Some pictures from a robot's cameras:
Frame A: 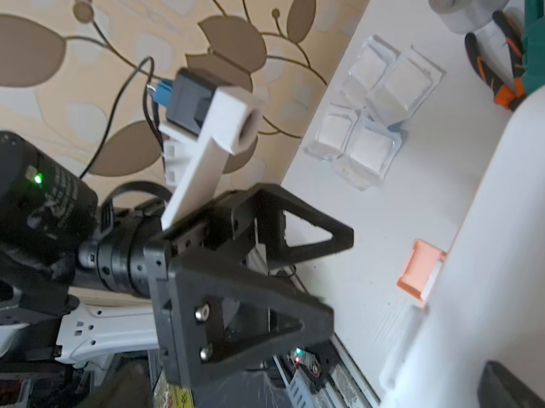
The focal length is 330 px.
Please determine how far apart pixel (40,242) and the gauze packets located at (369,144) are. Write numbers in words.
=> Seventeen inches
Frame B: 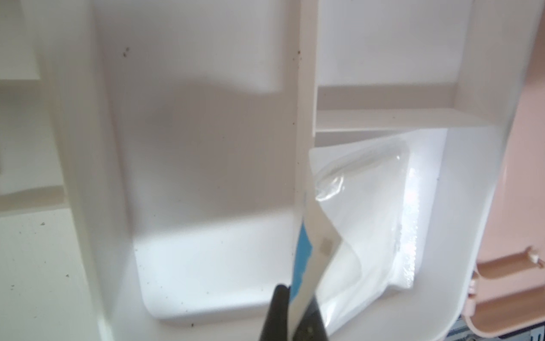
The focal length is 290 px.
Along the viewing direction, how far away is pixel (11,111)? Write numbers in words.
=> Eight inches
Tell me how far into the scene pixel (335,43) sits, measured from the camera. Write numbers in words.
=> Four inches
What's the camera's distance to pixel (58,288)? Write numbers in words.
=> Ten inches
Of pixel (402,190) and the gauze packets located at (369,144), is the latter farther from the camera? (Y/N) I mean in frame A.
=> Y
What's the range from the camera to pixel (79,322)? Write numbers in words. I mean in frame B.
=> Ten inches
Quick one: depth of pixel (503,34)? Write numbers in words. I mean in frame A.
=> Fifteen inches
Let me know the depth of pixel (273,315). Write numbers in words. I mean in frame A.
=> Seven inches
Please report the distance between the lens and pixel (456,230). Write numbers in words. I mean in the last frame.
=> Five inches
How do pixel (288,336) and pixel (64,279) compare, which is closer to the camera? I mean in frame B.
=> Pixel (288,336)
